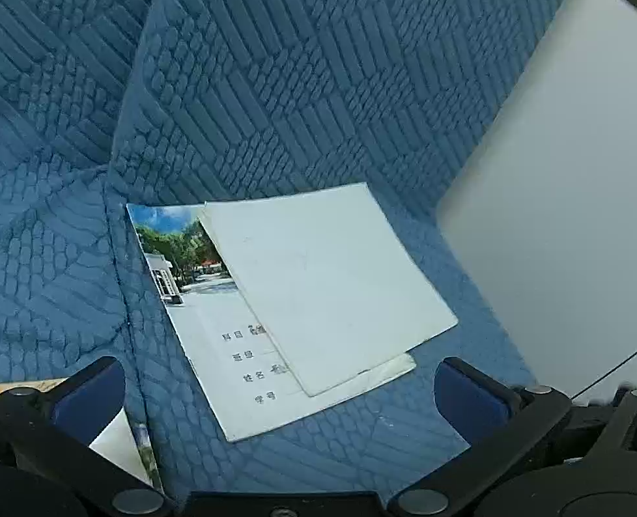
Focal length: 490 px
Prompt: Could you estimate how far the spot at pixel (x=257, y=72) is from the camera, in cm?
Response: 32.2 cm or so.

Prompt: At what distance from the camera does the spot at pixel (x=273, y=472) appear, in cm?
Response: About 26.5 cm from the camera.

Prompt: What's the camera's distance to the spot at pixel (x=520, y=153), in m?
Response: Maybe 0.537 m.

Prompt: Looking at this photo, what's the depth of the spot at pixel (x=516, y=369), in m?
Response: 0.434 m, roughly.

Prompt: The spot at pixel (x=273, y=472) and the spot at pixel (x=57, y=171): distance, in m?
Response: Somewhere around 0.261 m.

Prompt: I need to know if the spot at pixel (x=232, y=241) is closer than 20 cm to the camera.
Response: nope

